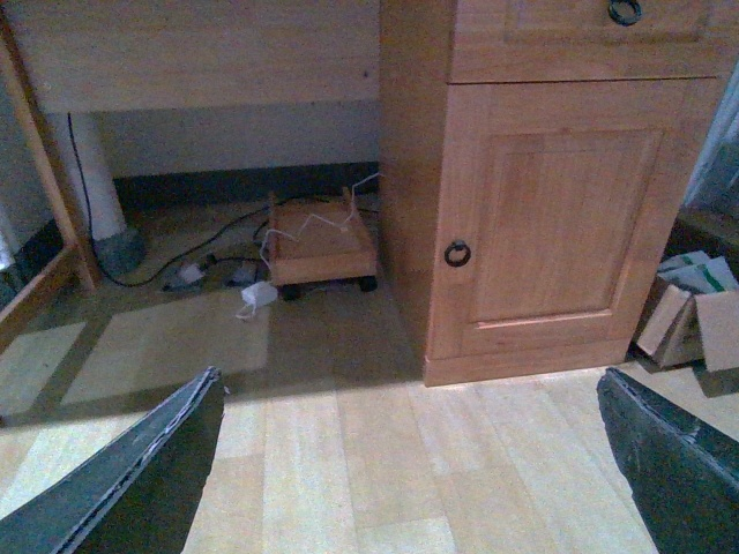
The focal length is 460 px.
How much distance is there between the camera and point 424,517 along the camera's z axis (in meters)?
0.653

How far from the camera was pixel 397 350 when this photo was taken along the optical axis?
973 millimetres

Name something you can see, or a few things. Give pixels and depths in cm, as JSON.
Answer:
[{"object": "cardboard box", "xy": [693, 306], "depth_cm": 80.9}, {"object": "cupboard door", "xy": [554, 209], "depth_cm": 72.2}]

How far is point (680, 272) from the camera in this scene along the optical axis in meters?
0.850

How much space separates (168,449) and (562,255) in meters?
0.780

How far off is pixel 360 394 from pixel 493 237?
14.90 inches

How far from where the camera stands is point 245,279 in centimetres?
122.9

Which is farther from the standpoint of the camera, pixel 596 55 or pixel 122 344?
pixel 122 344

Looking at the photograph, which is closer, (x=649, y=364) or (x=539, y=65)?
(x=539, y=65)

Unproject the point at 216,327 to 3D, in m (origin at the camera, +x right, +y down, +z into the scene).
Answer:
(-0.351, 0.102, 1.053)

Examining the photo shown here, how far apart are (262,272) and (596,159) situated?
0.872 m

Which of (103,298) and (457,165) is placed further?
(103,298)

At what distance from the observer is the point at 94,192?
1.128m

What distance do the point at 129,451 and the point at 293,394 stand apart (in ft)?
2.693

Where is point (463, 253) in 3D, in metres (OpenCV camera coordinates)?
(0.150, -0.047, 0.738)

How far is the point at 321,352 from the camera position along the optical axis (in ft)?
3.181

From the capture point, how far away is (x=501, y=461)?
2.397 ft

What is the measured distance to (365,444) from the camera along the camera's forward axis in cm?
76.0
